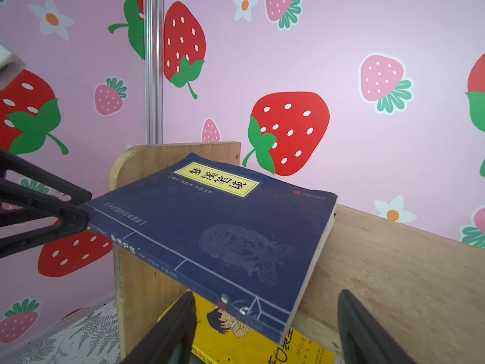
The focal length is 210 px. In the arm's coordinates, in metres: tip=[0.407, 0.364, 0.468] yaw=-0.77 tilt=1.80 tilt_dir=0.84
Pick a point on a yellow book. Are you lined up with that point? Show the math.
Yellow book: at (294, 355)
Going straight down, the gripper lands at: (261, 320)
Error right in the image ≈ 0.062 m
Error up in the image ≈ 0.117 m (measured in the arm's xy plane; from this camera angle, the point appears below the landing spot)
Image right, in the arm's axes = (cos(yaw), sin(yaw)) = (cos(-0.77), sin(-0.77)) = (0.718, -0.696)
Image up, in the arm's axes = (-sin(yaw), cos(yaw)) = (0.696, 0.718)
Move = error right × image right + error up × image up = 0.062 × (0.718, -0.696) + 0.117 × (0.696, 0.718) = (0.126, 0.041) m
New position = tip + move = (0.407, 0.364) + (0.126, 0.041) = (0.533, 0.405) m
Length of the move = √(0.126² + 0.041²) = 0.133 m
Lined up (within 0.02 m)? 0.133 ≥ 0.02, so no
